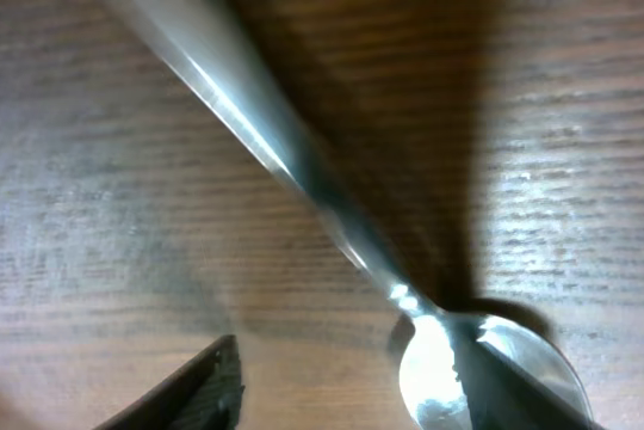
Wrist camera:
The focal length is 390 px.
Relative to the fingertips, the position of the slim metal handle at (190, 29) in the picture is higher.
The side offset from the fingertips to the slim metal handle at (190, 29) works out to 22 millimetres left.
